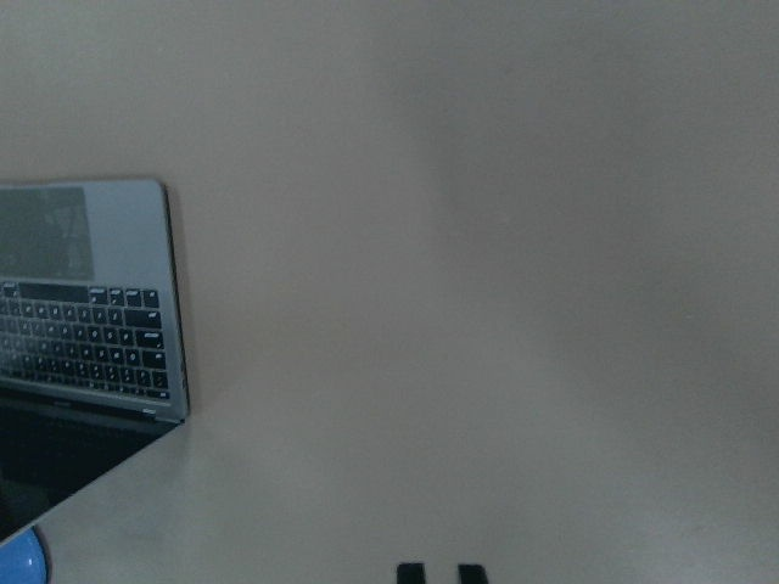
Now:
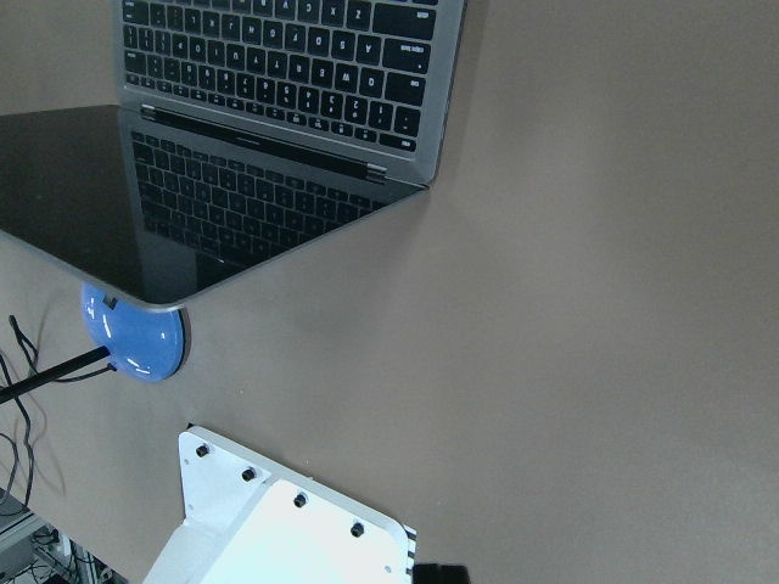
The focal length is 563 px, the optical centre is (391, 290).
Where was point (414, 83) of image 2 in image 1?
[158, 355]
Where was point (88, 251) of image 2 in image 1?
out of view
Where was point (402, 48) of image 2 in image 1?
[145, 335]
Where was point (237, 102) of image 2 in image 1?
[51, 377]
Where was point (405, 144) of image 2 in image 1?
[163, 394]
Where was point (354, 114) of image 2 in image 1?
[127, 378]
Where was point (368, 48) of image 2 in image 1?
[125, 336]
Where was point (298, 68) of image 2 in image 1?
[86, 352]
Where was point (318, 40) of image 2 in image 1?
[94, 333]
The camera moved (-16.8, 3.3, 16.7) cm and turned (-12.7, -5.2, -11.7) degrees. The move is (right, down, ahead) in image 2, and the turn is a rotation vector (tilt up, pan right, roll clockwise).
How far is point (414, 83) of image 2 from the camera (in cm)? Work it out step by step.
In image 1: (158, 355)
Lens distortion: small
With the camera's turn undone = (158, 355) rotated by (12.7, 5.2, 11.7) degrees = (219, 188)
Disparity in x = 219 - 414 = -195 px
Pixels from centre = 219 - 391 = -172 px
Depth = (focal length * move right - pixels from centre * move ahead) / disparity = (563 * (-16.8) - (-172) * 16.7) / (-195) = (-9458.4 - (-2872.4)) / (-195) = -6586 / (-195) = 33.8 cm
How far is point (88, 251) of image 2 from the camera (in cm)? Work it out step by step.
In image 1: out of view, so can't triangulate
Estimated depth ≈ 22.5 cm
